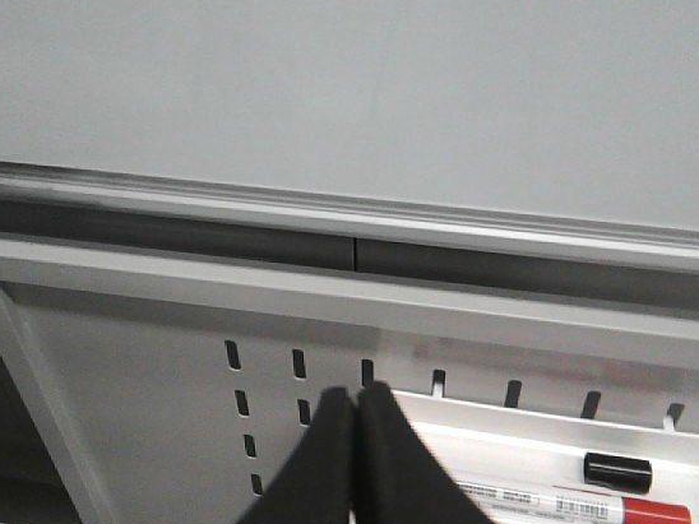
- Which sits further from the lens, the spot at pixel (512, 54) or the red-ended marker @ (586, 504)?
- the red-ended marker @ (586, 504)
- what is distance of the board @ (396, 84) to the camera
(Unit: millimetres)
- about 240 millimetres
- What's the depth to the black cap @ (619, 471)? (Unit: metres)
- about 0.322 metres
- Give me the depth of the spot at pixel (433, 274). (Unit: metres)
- about 0.299 metres
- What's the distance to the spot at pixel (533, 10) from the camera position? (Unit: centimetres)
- about 21.5 centimetres
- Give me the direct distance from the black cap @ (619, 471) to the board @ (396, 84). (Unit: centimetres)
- about 22.9 centimetres
